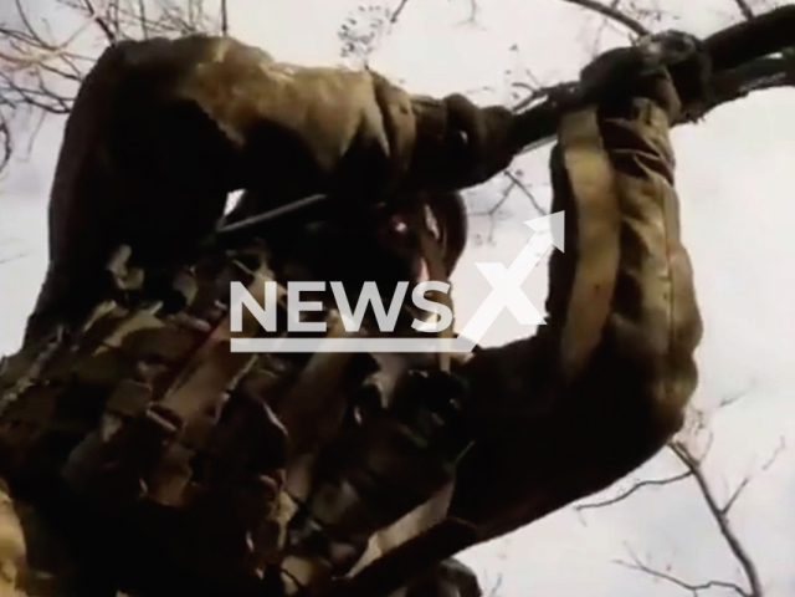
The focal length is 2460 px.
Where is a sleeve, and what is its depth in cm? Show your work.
Position in the image: (227, 144)
Opposite edges: (52, 185), (503, 111)
Size in the image = √((503 − 52)² + (185 − 111)²) = 457 px
Physical size ≈ 41.9 cm
Distance = focal length × physical size ÷ size in the image = 2460 × 41.9 ÷ 457 = 225.5 cm
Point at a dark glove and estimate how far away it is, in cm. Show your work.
Position in the image: (652, 74)
Opposite edges: (580, 80), (711, 69)
Size in the image = √((711 − 580)² + (80 − 69)²) = 131 px
Physical size ≈ 11.8 cm
Distance = focal length × physical size ÷ size in the image = 2460 × 11.8 ÷ 131 = 221.6 cm
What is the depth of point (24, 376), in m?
2.243
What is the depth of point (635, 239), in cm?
216.1
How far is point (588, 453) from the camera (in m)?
2.189
